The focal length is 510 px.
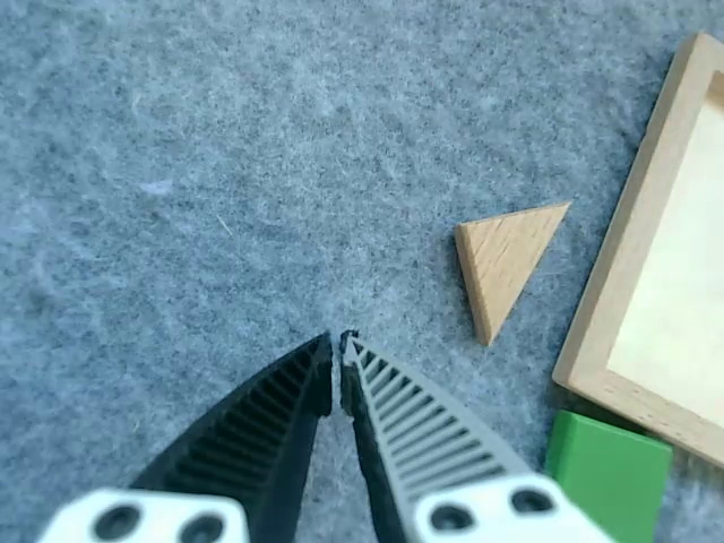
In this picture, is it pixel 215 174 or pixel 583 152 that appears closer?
pixel 215 174

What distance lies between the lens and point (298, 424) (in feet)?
0.325

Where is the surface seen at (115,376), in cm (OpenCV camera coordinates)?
(-6.0, 2.6, 12.6)

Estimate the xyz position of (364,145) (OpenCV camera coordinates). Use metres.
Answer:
(0.001, -0.036, 0.144)

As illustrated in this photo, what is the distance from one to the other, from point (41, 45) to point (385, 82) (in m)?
0.091

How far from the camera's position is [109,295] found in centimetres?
12.8

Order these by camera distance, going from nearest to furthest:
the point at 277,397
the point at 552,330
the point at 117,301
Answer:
the point at 277,397 < the point at 117,301 < the point at 552,330

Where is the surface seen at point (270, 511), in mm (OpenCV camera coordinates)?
(-14, 38, 82)

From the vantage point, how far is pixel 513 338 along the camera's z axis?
14.7 cm

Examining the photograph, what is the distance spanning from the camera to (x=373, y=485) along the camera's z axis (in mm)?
95

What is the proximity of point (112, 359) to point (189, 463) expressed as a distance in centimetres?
5.4

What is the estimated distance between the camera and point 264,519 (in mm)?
78

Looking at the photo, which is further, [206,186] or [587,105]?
[587,105]

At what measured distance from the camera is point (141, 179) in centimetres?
13.2

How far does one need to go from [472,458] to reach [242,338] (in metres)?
0.070

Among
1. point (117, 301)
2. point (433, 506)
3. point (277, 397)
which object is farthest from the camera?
point (117, 301)

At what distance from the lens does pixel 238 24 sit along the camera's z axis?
0.141 m

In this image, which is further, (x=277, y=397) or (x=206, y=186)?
(x=206, y=186)

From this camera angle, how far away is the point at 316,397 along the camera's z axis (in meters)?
0.112

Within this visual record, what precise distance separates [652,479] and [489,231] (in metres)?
0.082

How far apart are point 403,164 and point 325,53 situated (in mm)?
38

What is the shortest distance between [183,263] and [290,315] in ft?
0.100

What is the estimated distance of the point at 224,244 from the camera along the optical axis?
5.28 inches
